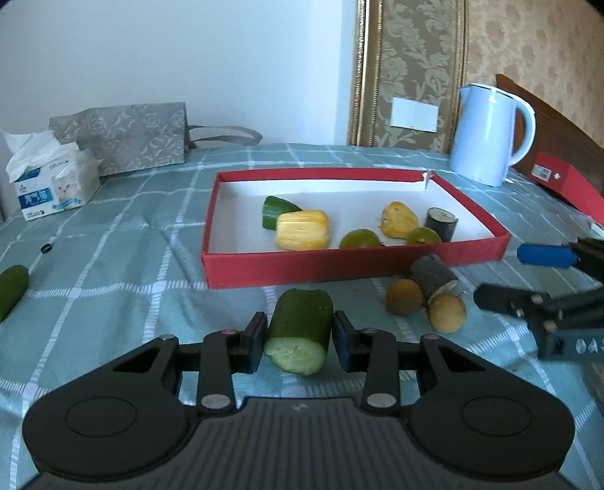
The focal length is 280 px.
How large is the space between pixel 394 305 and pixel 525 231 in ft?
1.114

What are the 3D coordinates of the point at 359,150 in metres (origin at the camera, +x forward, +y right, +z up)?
(0.650, 0.146, 0.247)

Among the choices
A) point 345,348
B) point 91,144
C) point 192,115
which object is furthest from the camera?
point 192,115

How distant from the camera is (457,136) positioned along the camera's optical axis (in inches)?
22.20

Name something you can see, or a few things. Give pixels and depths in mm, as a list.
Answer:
- worktop (113, 241): 259 mm
- red box (355, 264): 221 mm

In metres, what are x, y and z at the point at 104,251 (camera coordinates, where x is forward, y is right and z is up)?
(0.243, -0.203, -0.001)

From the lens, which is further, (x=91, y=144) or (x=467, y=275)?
(x=91, y=144)

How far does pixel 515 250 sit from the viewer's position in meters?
0.296

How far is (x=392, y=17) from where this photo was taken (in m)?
0.560

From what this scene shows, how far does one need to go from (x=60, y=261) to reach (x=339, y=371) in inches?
11.66

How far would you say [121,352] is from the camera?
15.1cm

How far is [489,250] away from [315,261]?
19.5 centimetres

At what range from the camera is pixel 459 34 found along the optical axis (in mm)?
599

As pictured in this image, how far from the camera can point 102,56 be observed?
509 mm

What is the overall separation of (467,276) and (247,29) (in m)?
0.789

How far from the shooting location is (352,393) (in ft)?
0.470

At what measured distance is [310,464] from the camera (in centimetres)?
4.1
